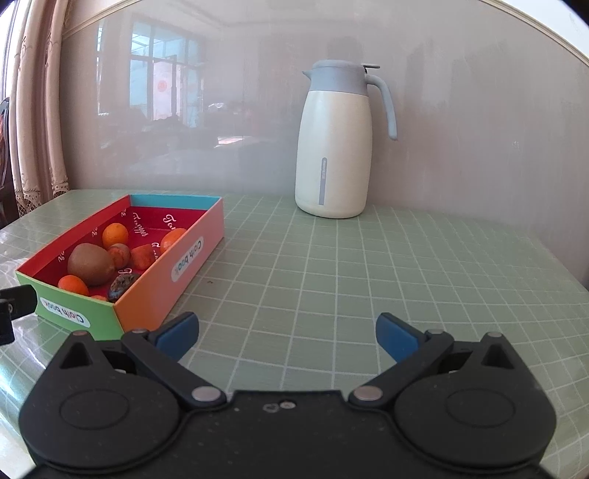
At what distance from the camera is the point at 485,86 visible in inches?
15.22

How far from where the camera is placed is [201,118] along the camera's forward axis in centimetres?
54.2

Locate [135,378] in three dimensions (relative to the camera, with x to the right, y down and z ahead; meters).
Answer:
(-0.038, 0.032, 0.056)

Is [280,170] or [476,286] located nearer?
[476,286]

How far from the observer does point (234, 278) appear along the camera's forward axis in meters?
0.300

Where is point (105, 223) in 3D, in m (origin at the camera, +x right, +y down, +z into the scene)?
(-0.260, -0.039, 0.330)

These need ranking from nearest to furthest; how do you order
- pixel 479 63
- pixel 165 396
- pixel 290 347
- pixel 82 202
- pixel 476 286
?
pixel 165 396 < pixel 290 347 < pixel 476 286 < pixel 479 63 < pixel 82 202

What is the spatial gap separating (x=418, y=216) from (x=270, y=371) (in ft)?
1.384

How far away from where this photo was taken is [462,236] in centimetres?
41.8

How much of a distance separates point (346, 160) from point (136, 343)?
40.2 centimetres

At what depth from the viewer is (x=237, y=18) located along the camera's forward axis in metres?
0.423

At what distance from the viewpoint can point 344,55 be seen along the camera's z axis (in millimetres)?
432

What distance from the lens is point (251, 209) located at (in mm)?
487

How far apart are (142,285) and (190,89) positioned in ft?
1.678

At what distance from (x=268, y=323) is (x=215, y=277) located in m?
0.094

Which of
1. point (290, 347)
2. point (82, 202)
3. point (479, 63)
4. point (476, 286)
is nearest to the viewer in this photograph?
point (290, 347)

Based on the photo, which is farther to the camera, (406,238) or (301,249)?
(406,238)

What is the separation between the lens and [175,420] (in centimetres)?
4.5

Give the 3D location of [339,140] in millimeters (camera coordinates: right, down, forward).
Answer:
(82, -170, 399)

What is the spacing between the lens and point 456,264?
1.113 feet

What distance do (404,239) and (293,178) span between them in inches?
10.74

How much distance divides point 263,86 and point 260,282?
419mm

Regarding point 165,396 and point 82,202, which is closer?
point 165,396
